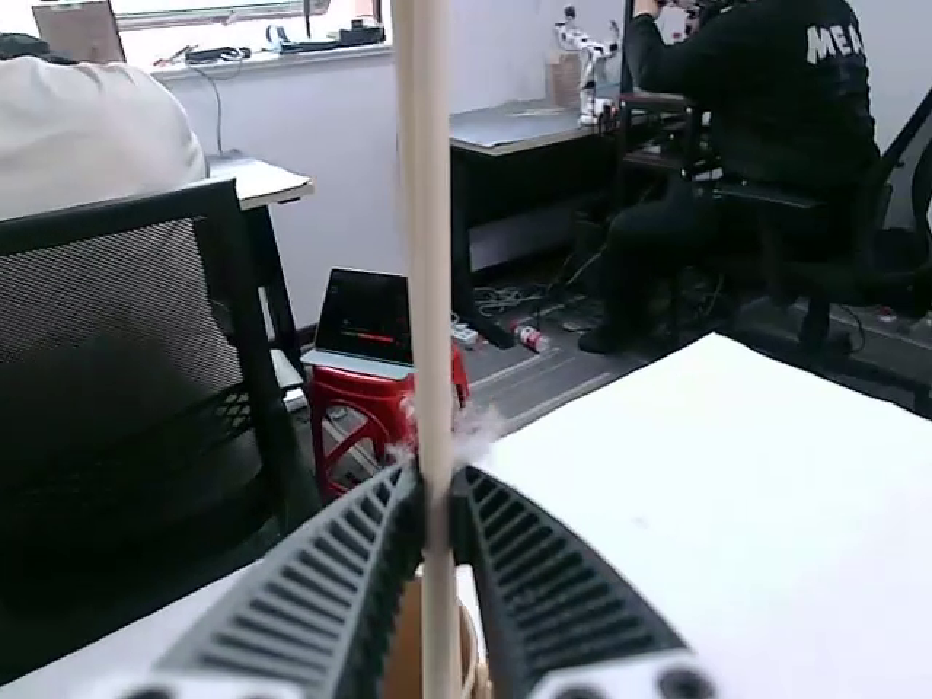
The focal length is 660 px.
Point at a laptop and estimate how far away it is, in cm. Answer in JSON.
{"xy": [364, 328], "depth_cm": 138.4}
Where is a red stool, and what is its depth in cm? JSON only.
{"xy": [376, 396], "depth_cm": 133.0}
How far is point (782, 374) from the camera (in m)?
0.694
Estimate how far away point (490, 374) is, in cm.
214.5
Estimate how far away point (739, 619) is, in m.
0.439
